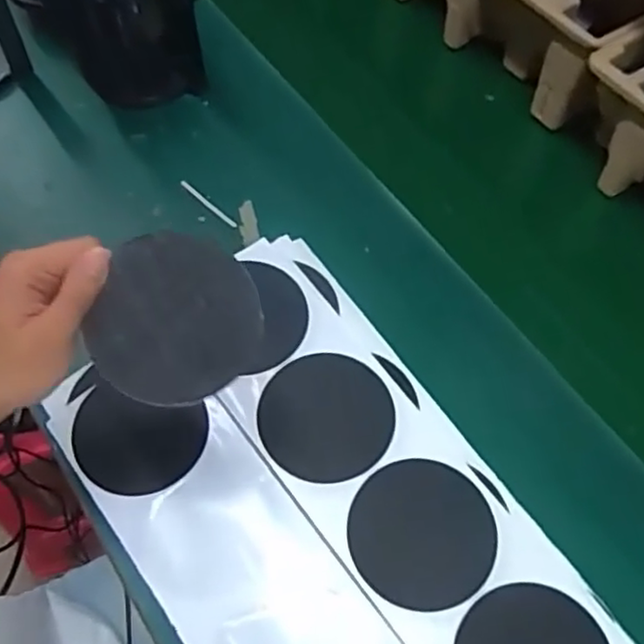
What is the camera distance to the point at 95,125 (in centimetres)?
64.2

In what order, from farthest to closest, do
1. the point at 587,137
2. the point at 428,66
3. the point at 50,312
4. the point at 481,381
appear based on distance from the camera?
the point at 428,66
the point at 587,137
the point at 481,381
the point at 50,312

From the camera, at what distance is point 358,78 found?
75.5 cm

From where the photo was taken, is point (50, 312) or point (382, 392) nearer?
point (50, 312)

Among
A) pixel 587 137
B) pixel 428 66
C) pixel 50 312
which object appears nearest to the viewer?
pixel 50 312

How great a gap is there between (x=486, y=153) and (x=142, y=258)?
1.429ft

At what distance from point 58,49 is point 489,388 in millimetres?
522

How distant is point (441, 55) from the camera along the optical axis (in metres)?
0.713

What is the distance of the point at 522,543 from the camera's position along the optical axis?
1.407 ft

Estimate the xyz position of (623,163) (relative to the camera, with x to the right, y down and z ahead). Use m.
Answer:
(0.257, -0.134, 0.582)

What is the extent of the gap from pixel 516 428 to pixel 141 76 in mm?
466

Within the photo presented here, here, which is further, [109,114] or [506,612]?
[109,114]

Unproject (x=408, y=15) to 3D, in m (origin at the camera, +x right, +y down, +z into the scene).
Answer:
(0.093, -0.328, 0.732)

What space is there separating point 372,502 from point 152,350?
7.11 inches

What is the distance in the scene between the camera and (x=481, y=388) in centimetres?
55.3

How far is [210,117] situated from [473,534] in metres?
0.438

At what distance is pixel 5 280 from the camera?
1.133ft

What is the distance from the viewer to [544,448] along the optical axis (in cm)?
53.5

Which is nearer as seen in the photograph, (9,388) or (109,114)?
(9,388)

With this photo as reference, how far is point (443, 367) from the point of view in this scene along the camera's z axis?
56.1cm

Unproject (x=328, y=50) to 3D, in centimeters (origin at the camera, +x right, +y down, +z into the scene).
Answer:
(0.6, -30.2, 75.8)

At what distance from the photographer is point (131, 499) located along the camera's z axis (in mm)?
447

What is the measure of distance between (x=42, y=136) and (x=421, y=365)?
0.419m
